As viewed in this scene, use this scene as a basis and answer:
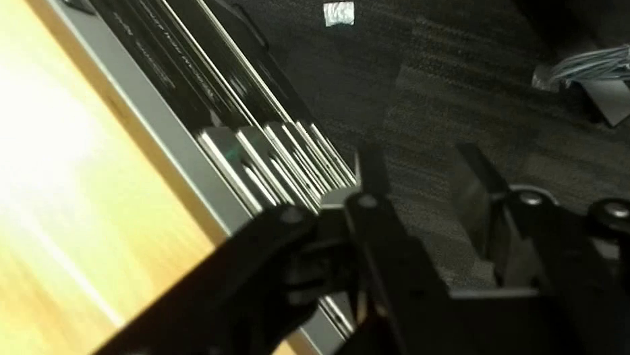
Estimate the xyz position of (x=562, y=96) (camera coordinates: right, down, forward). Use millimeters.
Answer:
(513, -167, 983)

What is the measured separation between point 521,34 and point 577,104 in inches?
7.36

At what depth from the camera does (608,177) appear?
987 mm

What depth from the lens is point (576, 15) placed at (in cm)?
95.1

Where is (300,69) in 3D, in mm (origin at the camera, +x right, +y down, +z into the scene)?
(-30, -232, 1058)

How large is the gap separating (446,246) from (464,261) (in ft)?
0.17

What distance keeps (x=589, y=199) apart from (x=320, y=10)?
2.274 feet

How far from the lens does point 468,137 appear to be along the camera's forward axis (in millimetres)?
1019

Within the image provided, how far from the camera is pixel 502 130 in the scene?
100.8 centimetres

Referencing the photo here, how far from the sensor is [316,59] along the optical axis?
41.35 inches

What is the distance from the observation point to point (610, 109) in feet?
3.12

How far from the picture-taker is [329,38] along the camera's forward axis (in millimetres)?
1041

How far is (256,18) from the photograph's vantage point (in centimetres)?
106.0

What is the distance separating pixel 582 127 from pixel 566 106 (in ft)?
0.18

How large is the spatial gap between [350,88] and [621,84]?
549mm

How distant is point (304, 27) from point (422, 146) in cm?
35.8

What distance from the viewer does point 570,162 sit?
3.264ft

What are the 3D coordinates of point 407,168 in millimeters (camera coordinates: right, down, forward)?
(198, -20, 1045)
